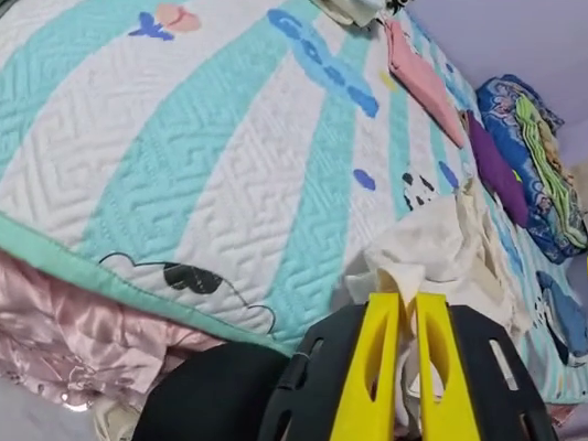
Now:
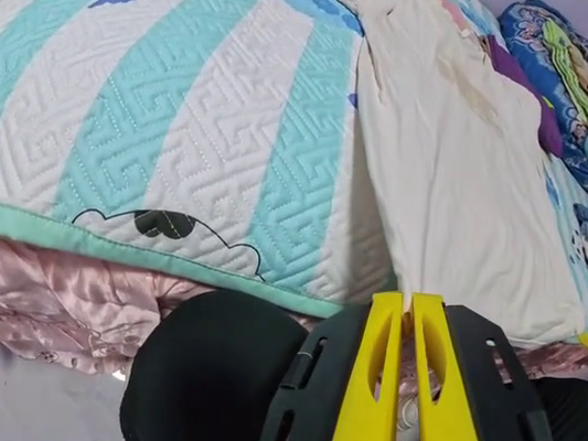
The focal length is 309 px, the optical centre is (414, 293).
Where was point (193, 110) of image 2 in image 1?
[226, 172]
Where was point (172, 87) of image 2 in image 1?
[208, 145]
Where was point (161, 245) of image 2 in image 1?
[185, 298]
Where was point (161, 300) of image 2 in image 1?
[172, 348]
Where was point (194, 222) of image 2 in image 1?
[220, 280]
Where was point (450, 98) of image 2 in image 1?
[434, 174]
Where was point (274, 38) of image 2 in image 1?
[293, 106]
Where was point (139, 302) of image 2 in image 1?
[146, 347]
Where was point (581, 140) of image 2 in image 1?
[546, 212]
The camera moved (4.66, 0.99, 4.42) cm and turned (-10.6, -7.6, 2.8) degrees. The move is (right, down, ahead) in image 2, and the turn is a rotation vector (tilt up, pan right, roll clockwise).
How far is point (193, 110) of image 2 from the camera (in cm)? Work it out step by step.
Same point in image 1: (226, 172)
Lens distortion: too large to triangulate
Depth by eye ≈ 21.5 cm
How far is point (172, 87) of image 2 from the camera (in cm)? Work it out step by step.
Same point in image 1: (208, 145)
Lens distortion: too large to triangulate
Depth by eye ≈ 19.7 cm
